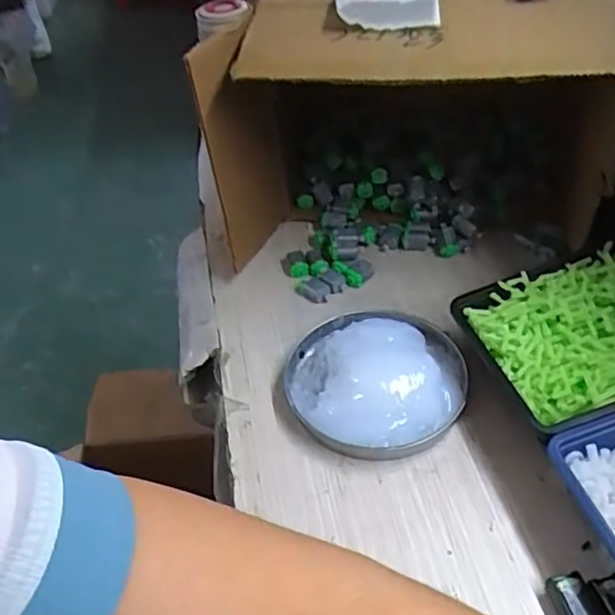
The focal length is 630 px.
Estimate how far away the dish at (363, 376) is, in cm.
51.8
